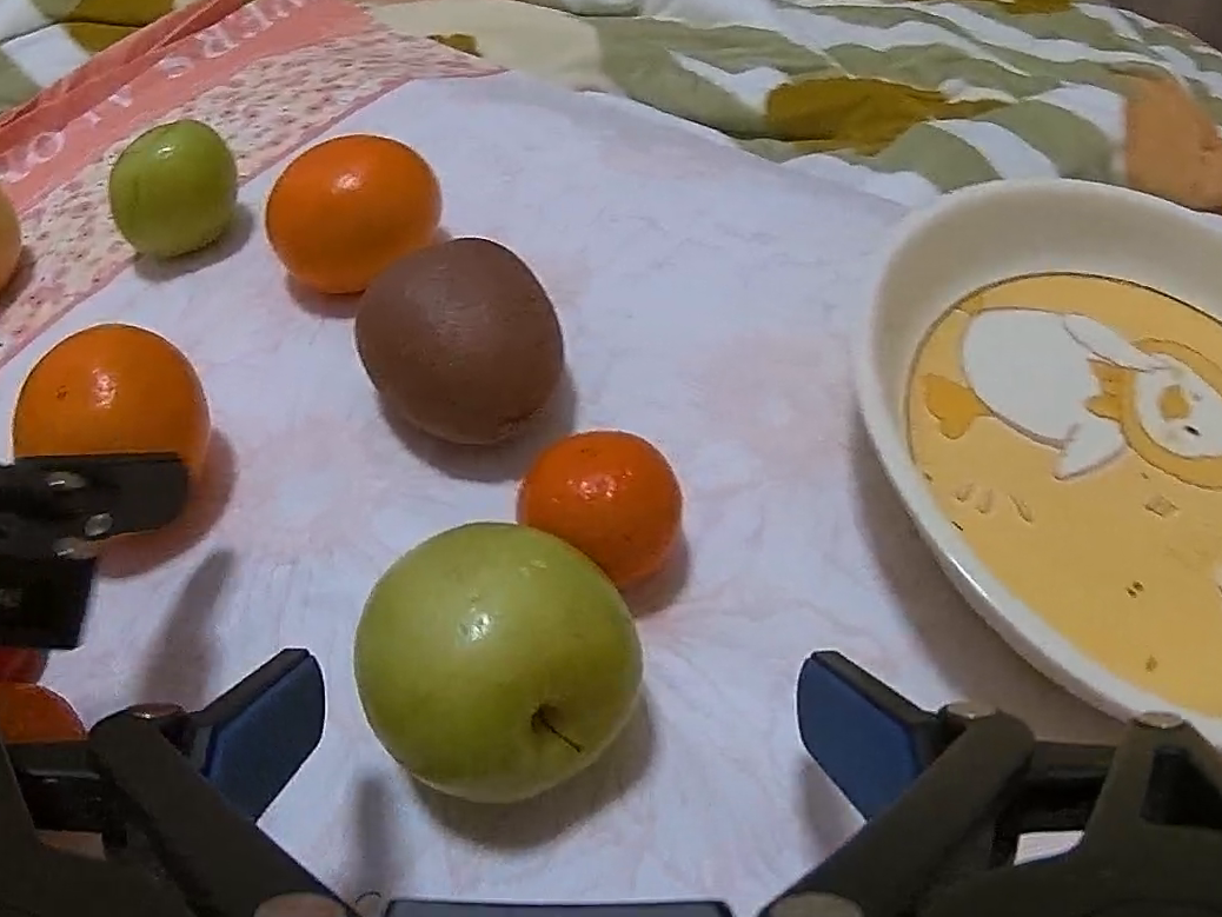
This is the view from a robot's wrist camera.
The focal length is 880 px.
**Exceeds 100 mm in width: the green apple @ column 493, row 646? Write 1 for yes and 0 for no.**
0

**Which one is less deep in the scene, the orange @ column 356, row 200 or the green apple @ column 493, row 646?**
The green apple.

